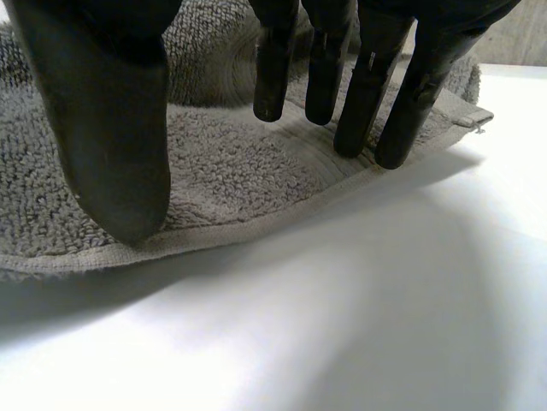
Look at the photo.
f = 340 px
farther from camera: pixel column 79, row 266 than pixel column 460, row 154? Return a boolean.
=> false
Please compare pixel column 263, row 80 and pixel column 326, row 297 and say which is nearer to the camera. Reply in plain English.
=> Pixel column 326, row 297, it seems.
How far is pixel column 326, row 297 from pixel column 263, row 80? (Unit: cm) Reply in plain English.
=> My estimate is 9.5 centimetres.
Please determine how far apart pixel column 407, row 217 and pixel column 460, row 154 are. (Unit: cm) Reply in plain English.
=> It's about 6.9 centimetres.
